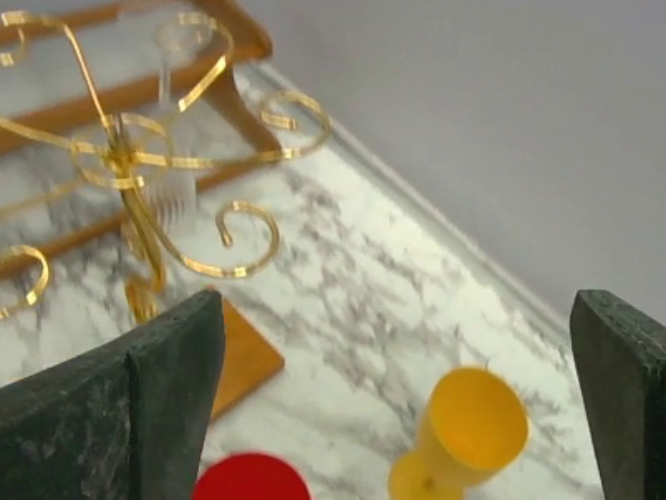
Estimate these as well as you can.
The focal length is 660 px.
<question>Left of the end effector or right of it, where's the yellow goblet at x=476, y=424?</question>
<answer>right</answer>
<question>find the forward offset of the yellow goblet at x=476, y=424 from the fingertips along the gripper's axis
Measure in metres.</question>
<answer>0.139</answer>
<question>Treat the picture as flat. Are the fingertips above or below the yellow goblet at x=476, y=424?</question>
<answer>above</answer>
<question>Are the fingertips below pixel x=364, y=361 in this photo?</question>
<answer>no</answer>
